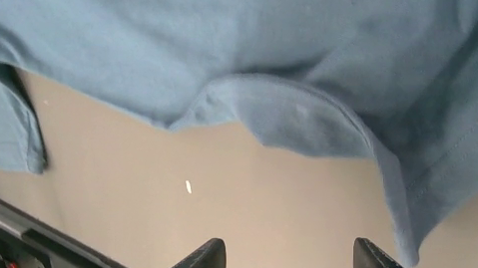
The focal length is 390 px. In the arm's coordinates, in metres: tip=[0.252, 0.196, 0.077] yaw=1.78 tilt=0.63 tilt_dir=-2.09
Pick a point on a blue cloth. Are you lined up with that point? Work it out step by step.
Blue cloth: at (425, 62)
Going straight down, the gripper lands at: (351, 180)
Offset right in the picture: about 0.030 m
Offset up in the picture: about 0.062 m
Picture right, in the arm's axes = (cos(yaw), sin(yaw)) = (cos(1.78), sin(1.78)) = (-0.208, 0.978)
Picture up, in the arm's axes = (-sin(yaw), cos(yaw)) = (-0.978, -0.208)
Move = offset right * picture right + offset up * picture up = 0.030 * (-0.208, 0.978) + 0.062 * (-0.978, -0.208) = (-0.067, 0.016) m
Target = tip + move = (0.252, 0.196) + (-0.067, 0.016) = (0.185, 0.212) m
Distance to move = sqrt((-0.067)^2 + 0.016^2) = 0.069 m
Lined up (within 0.02 m)? 0.069 >= 0.02, so no
